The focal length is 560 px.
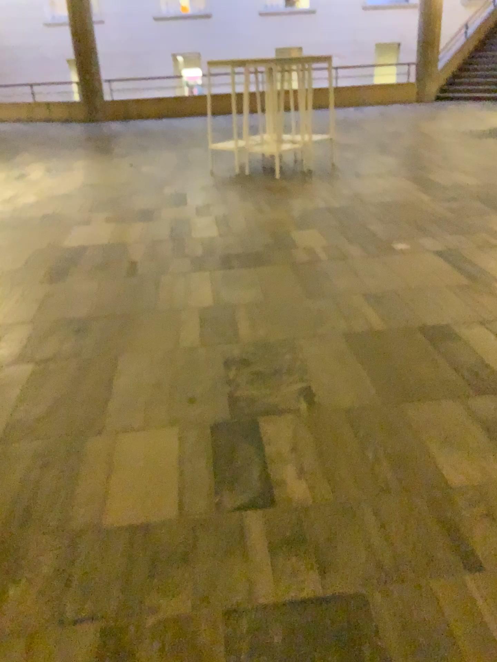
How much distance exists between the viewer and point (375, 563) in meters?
1.40

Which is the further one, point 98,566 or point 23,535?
point 23,535

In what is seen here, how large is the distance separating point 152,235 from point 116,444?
2.58 m

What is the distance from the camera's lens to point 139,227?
4.44m

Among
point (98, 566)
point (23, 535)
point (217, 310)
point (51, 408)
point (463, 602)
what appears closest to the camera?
point (463, 602)

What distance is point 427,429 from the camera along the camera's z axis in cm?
189

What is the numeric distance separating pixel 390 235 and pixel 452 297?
115 cm

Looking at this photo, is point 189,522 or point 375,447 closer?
point 189,522

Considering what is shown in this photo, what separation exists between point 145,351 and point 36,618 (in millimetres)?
1334

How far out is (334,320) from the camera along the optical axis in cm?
271

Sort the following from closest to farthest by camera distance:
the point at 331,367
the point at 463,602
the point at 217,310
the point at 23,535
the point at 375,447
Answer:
1. the point at 463,602
2. the point at 23,535
3. the point at 375,447
4. the point at 331,367
5. the point at 217,310

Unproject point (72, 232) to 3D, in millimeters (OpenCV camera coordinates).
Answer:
(-1391, -724, 4418)

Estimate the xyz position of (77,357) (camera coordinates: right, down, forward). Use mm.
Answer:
(-765, 149, 2506)

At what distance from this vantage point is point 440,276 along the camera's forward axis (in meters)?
3.17

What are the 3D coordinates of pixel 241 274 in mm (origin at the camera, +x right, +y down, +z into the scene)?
(-40, -301, 3371)

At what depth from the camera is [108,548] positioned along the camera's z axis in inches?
58.9

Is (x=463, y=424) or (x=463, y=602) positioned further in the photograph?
(x=463, y=424)

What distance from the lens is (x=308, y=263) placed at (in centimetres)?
348

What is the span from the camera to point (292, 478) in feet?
5.60

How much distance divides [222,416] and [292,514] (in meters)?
0.55

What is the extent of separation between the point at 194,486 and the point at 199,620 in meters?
0.46

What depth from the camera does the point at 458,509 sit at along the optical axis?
5.10 feet

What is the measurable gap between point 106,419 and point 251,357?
0.69m
